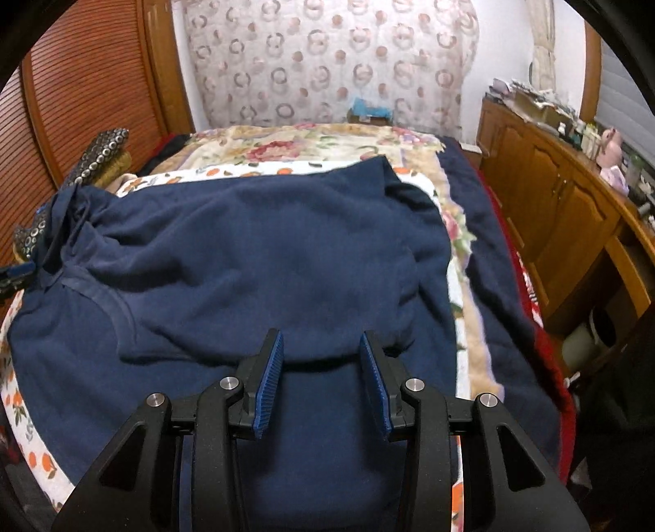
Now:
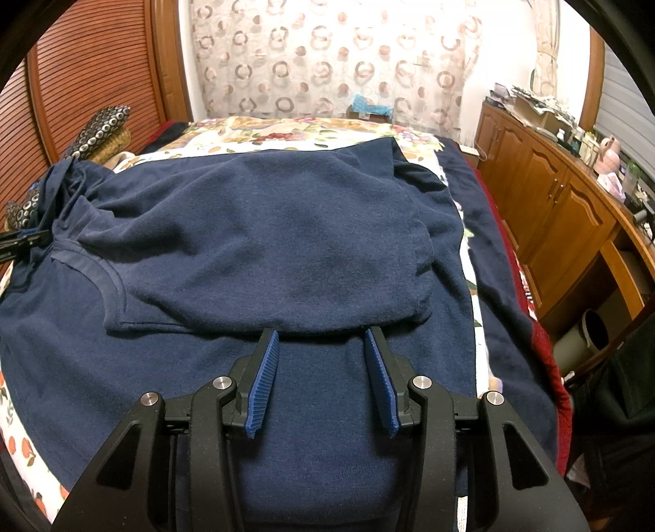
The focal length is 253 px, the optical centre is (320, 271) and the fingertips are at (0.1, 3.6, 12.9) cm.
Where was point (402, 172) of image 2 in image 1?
[394, 192]
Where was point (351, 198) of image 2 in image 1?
[338, 228]
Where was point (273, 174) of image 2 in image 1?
[265, 206]
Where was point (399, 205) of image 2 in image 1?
[386, 233]
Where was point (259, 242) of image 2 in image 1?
[254, 274]
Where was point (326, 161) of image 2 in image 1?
[315, 191]
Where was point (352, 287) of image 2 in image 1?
[338, 319]
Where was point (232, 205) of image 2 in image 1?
[228, 238]
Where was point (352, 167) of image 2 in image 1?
[341, 195]
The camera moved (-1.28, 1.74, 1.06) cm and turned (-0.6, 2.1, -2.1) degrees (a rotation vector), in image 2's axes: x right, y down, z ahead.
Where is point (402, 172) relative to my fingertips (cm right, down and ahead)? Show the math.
In image 1: (394, 192)
Lens distortion: too large to triangulate
Depth: about 22.0 cm
Right of the camera: about 7.8 cm
Down from the camera: about -9.4 cm
From the fingertips = (right, down, depth) - fingertips = (7.8, -9.4, 22.0) - (0.1, 3.6, 12.9) = (7.7, -13.0, 9.1) cm
Between the fingers? no
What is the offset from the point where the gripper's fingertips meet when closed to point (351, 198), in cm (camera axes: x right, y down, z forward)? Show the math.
In image 1: (338, 228)
Lens distortion: too large to triangulate
Depth: about 16.1 cm
Right of the camera: about 2.0 cm
Down from the camera: about -4.8 cm
From the fingertips = (right, down, depth) - fingertips = (2.0, -4.8, 16.1) - (0.1, 3.6, 12.9) = (1.9, -8.4, 3.2) cm
Between the fingers? no
